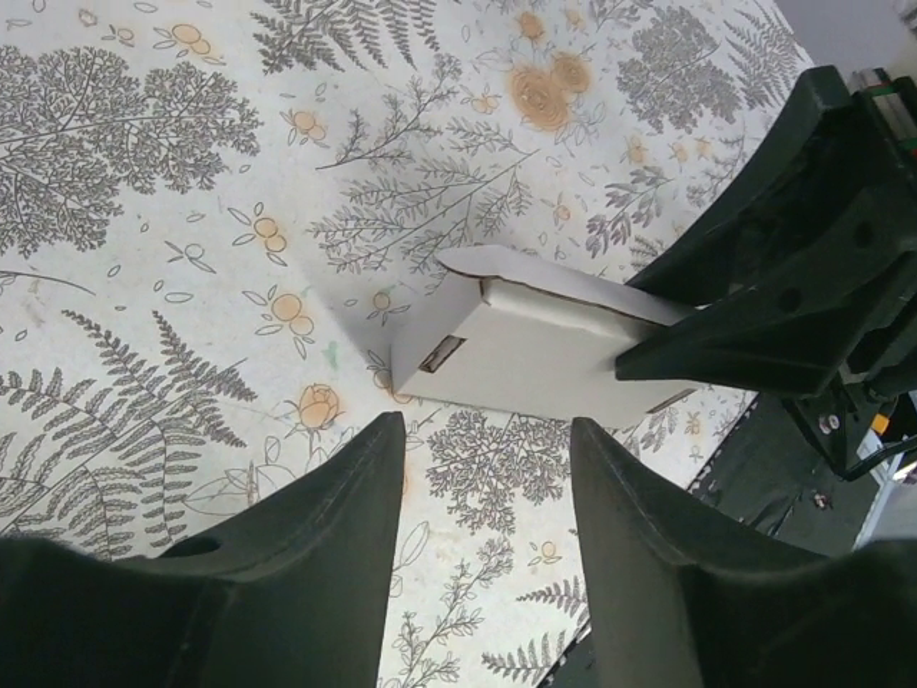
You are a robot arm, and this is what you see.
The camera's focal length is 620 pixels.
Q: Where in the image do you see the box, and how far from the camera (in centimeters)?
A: (520, 337), 23.5 cm
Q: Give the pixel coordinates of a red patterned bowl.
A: I'd need a view that shows the red patterned bowl, and this one doesn't.
